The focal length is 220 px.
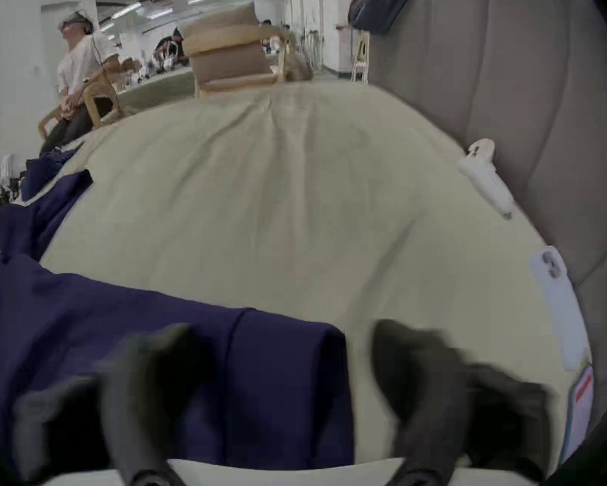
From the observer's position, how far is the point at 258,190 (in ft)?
0.71

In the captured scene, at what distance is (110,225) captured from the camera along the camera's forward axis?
0.18 meters

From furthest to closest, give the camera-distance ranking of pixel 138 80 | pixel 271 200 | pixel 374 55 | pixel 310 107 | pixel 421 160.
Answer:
pixel 138 80 → pixel 374 55 → pixel 310 107 → pixel 421 160 → pixel 271 200

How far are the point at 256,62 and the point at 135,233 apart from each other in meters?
1.01

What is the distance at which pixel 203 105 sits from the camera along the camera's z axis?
449 mm

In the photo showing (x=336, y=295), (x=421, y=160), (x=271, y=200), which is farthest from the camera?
(x=421, y=160)

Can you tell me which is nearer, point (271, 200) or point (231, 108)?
point (271, 200)

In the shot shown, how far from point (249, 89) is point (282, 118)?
12.85 inches

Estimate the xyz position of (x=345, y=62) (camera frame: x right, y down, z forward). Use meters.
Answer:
(0.666, -2.550, 2.352)

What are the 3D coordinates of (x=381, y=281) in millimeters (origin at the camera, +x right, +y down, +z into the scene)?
(58, 29, 155)

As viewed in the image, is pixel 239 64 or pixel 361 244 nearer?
pixel 361 244

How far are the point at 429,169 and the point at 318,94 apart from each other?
0.38 meters

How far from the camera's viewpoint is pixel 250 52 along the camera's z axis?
69.4 centimetres

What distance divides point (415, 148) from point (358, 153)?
0.10 m

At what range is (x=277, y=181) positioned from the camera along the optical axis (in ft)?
0.74

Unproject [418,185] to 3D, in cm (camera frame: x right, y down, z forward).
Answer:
(13.8, -6.6, 22.9)

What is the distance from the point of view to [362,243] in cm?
17.7

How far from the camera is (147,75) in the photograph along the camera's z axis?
5.054 feet

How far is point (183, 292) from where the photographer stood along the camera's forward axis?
14.4 centimetres

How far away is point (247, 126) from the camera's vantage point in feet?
1.07

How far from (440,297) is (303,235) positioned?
0.12m

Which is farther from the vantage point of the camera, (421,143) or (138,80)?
(138,80)

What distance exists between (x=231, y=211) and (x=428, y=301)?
18.9 centimetres
